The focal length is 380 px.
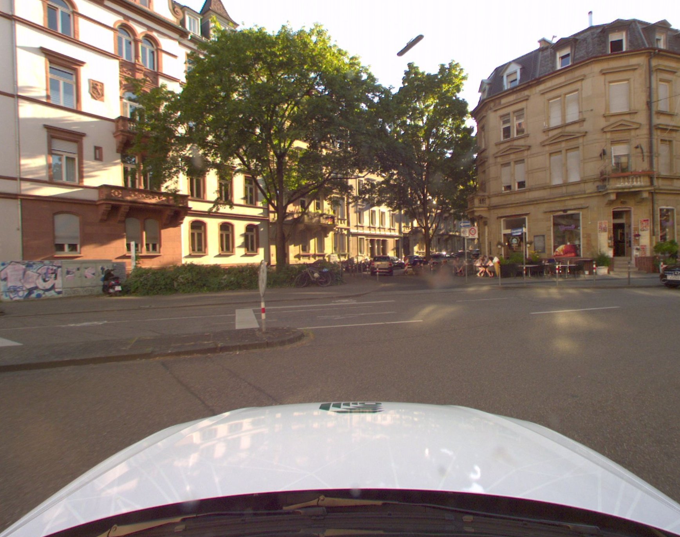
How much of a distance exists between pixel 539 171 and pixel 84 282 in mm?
26473

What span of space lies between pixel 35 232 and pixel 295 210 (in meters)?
19.4

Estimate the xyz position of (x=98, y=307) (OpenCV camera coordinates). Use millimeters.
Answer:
(-8570, 1367, 13666)

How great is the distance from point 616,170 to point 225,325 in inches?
873

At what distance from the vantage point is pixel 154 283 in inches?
668

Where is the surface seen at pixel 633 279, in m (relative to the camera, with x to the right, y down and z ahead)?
(14.03, 0.53, 17.95)

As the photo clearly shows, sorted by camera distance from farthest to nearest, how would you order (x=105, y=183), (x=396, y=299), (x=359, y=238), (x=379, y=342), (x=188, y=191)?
(x=359, y=238) → (x=188, y=191) → (x=105, y=183) → (x=396, y=299) → (x=379, y=342)

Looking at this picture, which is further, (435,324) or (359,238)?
(359,238)

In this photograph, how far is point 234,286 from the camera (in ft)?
59.8

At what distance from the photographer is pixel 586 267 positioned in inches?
879

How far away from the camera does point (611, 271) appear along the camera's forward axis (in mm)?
21312

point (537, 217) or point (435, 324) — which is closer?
point (435, 324)

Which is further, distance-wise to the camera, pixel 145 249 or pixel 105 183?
pixel 145 249

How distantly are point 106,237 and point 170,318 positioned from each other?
14.8 metres

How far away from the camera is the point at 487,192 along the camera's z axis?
27629 mm

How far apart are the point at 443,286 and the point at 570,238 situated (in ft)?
46.7

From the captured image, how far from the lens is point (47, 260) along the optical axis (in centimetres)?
1628

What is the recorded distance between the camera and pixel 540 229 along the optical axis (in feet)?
80.8

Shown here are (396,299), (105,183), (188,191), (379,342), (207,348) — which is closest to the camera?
(207,348)

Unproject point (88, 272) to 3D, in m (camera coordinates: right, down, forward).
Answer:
(-11.42, 0.16, 17.47)

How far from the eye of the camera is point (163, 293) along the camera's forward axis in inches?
674

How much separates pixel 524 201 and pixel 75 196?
2717 centimetres

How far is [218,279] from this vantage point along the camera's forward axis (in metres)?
18.3
